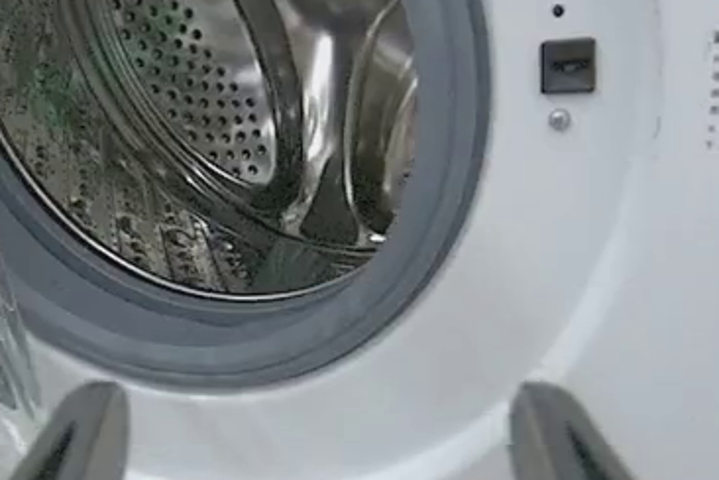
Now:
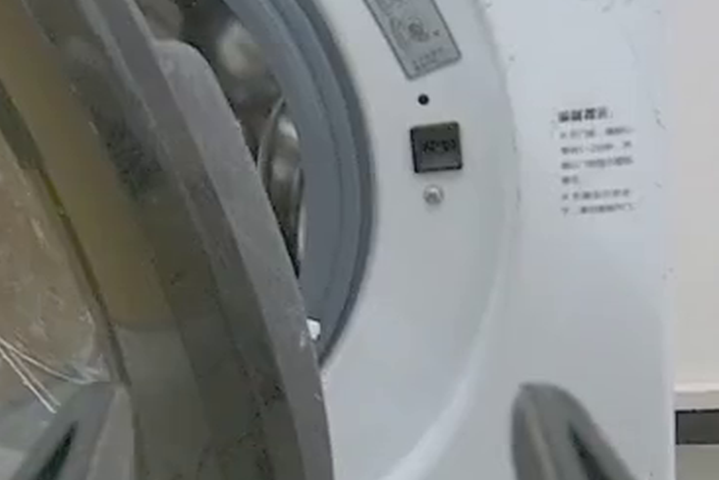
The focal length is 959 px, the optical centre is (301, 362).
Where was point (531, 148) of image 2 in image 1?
[678, 72]
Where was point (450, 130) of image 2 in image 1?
[586, 48]
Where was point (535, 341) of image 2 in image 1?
[658, 287]
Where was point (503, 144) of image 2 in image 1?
[646, 66]
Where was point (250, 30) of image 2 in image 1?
out of view
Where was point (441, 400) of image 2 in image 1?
[544, 344]
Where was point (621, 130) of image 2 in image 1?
out of view
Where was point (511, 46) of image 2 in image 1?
out of view
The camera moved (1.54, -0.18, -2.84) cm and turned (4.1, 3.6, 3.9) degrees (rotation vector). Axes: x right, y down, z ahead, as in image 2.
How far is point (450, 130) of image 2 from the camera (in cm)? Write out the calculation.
In image 1: (586, 48)
Lens distortion: small
Without the rotation = (586, 48) rotated by (-4.1, -3.6, -3.9) degrees = (498, 111)
Disparity in x = 498 - 450 = 48 px
Pixels from centre = 498 - 301 = 197 px
Depth = (focal length × move right - pixels from centre × move ahead) / disparity = (959 × 1.54 - 197 × (-2.84)) / 48 = (1476.86 - (-559.48)) / 48 = 2036.34 / 48 = 42.4 cm
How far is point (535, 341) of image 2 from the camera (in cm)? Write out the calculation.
In image 1: (658, 287)
Lens distortion: small
Without the rotation = (658, 287) rotated by (-4.1, -3.6, -3.9) degrees = (586, 335)
Disparity in x = 586 - 535 = 51 px
Pixels from centre = 586 - 301 = 285 px
Depth = (focal length × move right - pixels from centre × move ahead) / disparity = (959 × 1.54 - 285 × (-2.84)) / 51 = (1476.86 - (-809.4)) / 51 = 2286.26 / 51 = 44.8 cm
